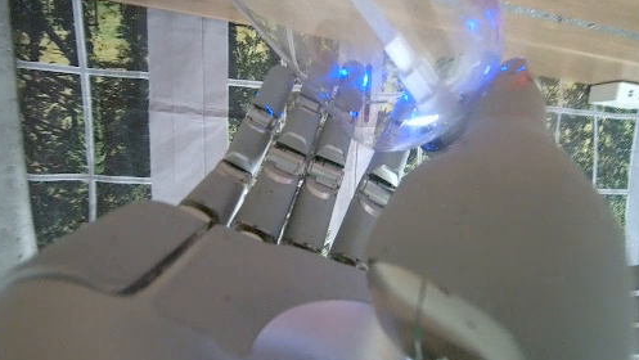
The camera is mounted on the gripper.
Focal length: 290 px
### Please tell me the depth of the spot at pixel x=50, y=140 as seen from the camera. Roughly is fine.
61 centimeters

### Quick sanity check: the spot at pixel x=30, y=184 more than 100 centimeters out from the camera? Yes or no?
no

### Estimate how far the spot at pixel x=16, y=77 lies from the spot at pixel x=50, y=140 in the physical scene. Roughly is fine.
12 centimeters

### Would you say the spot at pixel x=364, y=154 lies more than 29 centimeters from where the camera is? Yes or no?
yes

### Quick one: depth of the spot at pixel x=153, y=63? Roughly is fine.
60 centimeters

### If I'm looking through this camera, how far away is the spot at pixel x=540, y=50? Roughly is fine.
53 centimeters

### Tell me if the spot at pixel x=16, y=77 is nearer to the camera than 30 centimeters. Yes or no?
no

